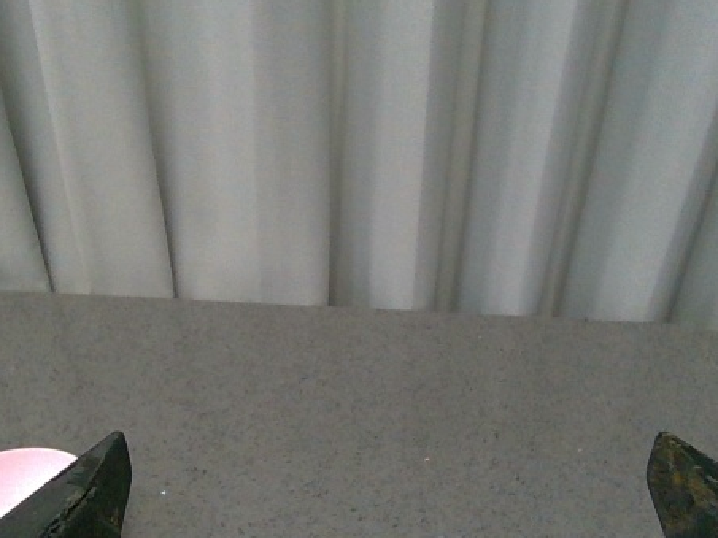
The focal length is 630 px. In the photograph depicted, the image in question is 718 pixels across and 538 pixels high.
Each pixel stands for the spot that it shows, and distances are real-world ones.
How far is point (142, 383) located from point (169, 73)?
0.969 ft

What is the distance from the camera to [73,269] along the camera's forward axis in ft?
2.30

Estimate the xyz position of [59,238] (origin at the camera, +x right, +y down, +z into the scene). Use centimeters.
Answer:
(-33.2, -3.4, 68.6)

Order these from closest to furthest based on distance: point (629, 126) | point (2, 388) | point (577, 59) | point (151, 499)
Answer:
point (151, 499) < point (2, 388) < point (577, 59) < point (629, 126)

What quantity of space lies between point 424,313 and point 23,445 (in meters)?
0.41

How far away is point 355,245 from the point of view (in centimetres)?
70.2

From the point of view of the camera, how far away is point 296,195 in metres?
0.65

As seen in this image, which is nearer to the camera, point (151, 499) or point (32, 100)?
point (151, 499)

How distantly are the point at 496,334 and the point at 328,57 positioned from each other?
1.056ft

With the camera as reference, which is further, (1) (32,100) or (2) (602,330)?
(2) (602,330)

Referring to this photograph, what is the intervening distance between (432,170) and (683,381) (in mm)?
313

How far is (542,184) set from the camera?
0.66m

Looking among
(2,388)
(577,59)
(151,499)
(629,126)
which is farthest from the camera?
(629,126)

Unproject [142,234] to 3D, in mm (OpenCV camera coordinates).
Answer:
(-233, -37, 670)

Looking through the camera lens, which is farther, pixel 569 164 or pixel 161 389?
pixel 569 164

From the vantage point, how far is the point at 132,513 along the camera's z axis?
436 millimetres

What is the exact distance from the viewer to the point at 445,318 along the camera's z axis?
0.69m

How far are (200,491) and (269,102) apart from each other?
1.175 feet

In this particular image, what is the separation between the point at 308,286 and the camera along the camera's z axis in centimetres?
70.5

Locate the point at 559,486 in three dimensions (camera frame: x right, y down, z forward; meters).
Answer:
(0.151, 0.164, 0.476)

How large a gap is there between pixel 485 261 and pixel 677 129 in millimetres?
225

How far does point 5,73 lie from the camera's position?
60.9 centimetres

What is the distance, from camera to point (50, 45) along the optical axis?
562 millimetres
